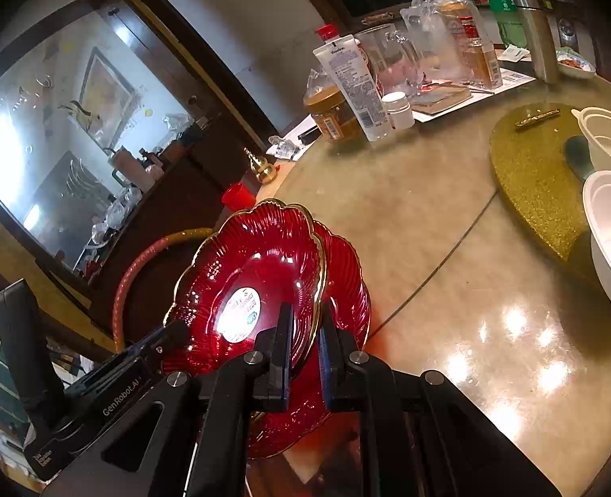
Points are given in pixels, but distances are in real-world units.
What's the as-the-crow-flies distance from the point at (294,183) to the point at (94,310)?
roughly 94.5 cm
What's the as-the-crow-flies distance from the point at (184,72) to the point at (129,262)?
roughly 111.6 cm
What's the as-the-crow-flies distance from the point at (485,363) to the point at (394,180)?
roughly 24.0 cm
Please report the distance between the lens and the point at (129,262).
roughly 84.4 cm
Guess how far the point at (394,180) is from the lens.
roughly 29.8 cm
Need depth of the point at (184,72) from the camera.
roughly 104.9 cm
